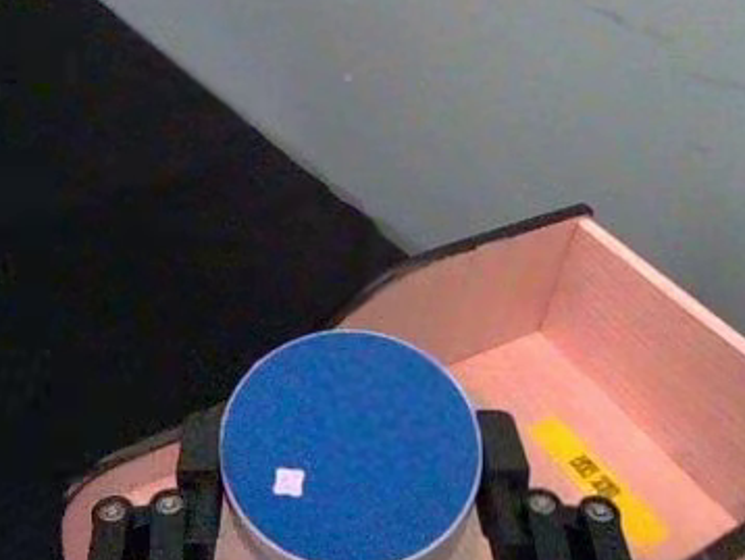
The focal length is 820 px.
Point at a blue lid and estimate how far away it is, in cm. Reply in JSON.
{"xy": [350, 448], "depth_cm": 14.4}
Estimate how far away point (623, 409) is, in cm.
28.3
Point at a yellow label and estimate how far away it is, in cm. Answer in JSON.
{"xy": [596, 479], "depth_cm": 25.8}
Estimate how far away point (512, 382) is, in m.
0.290
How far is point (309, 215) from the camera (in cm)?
50.0
